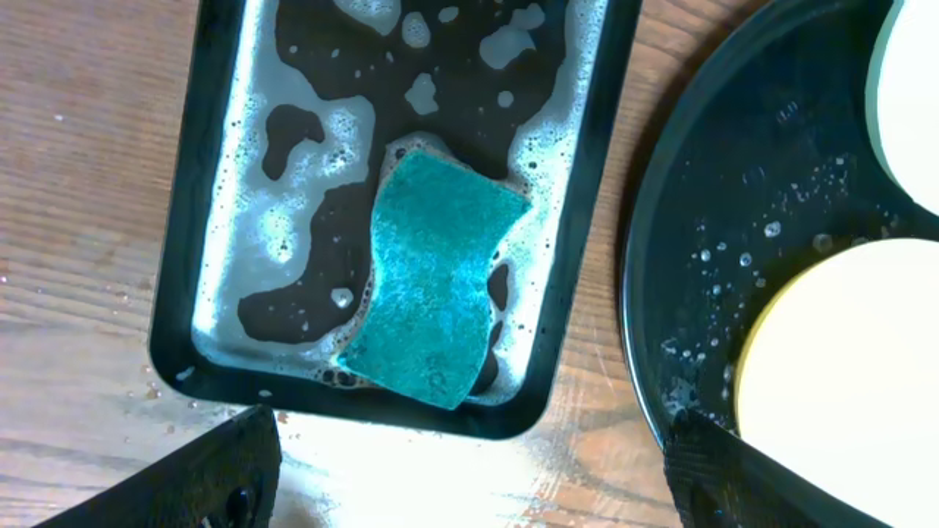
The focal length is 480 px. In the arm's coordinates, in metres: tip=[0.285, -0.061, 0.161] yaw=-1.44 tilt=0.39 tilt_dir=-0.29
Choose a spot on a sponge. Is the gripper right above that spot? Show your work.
Sponge: at (437, 279)
Spot straight below the gripper: (424, 303)
Offset right in the picture ≈ 0.007 m
Offset up in the picture ≈ 0.012 m
Picture right, in the arm's axes = (cos(yaw), sin(yaw)) = (cos(-1.44), sin(-1.44)) = (0.130, -0.991)
Picture up, in the arm's axes = (-sin(yaw), cos(yaw)) = (0.991, 0.130)
Move = offset right · picture right + offset up · picture up = 0.007 · (0.130, -0.991) + 0.012 · (0.991, 0.130) = (0.013, -0.005) m
New position = tip + move = (0.285, -0.061) + (0.013, -0.005) = (0.298, -0.066) m
Length of the move = √(0.013² + (-0.005)²) = 0.014 m
Lined up (within 0.02 m)? 0.014 < 0.02, so yes
